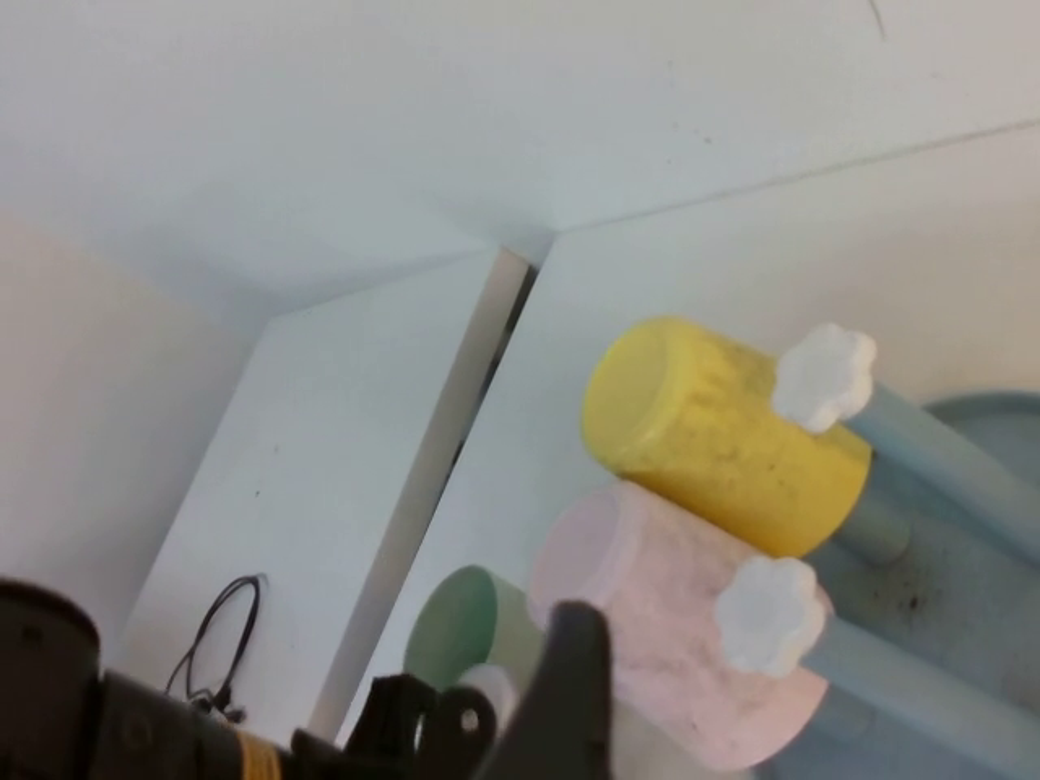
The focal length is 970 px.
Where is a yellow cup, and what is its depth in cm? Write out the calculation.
Location: (680, 421)
Opposite edges: (598, 366), (855, 500)
Size in pixels = √((855 - 598)² + (500 - 366)²) = 290 px
Real size ≈ 10.3 cm
Distance from the camera = focal length × real size / size in pixels = 970 × 10.3 / 290 = 34.5 cm
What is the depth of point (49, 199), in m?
1.271
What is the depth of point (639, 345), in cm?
35.0
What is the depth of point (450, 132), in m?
0.697
